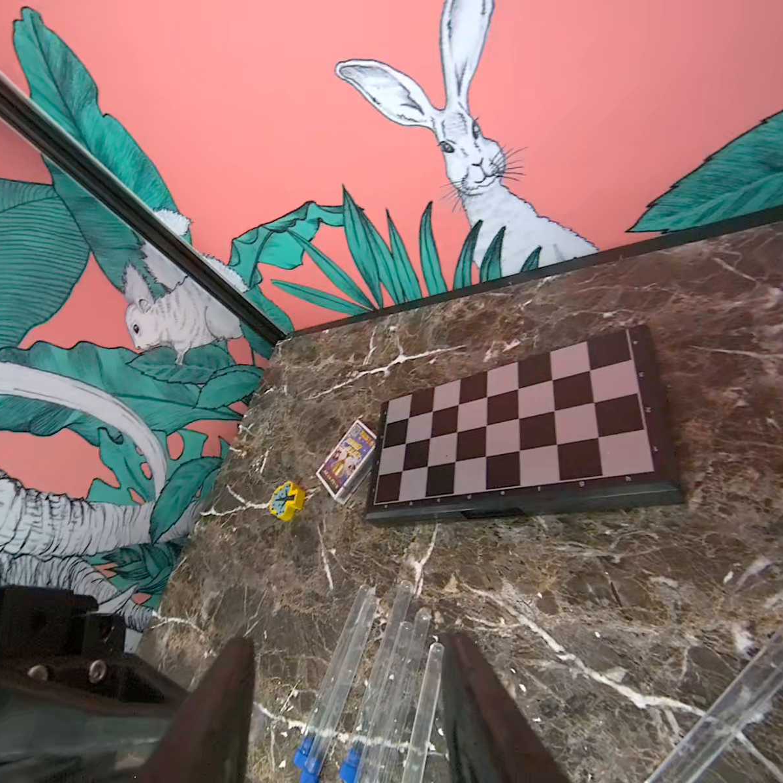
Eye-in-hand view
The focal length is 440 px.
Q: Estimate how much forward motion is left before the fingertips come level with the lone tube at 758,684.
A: 9.9 centimetres.
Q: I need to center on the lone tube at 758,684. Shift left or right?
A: Right.
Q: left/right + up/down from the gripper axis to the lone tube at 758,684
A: 24.3 centimetres to the right and 16.3 centimetres down.
